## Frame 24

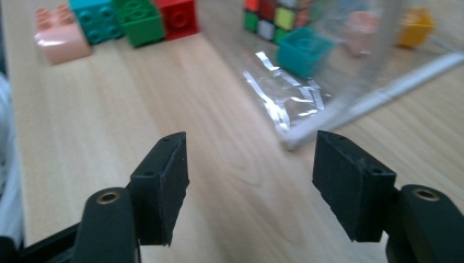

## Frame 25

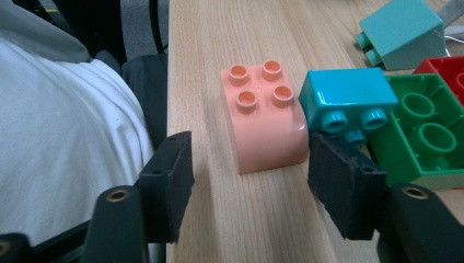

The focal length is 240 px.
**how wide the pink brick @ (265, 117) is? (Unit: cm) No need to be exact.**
The real width of the pink brick @ (265, 117) is roughly 3 cm.

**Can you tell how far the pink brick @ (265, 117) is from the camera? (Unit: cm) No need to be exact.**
From the lens, the pink brick @ (265, 117) is about 10 cm away.

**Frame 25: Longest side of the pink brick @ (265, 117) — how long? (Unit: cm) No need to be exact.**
The longest side of the pink brick @ (265, 117) is approximately 5 cm.

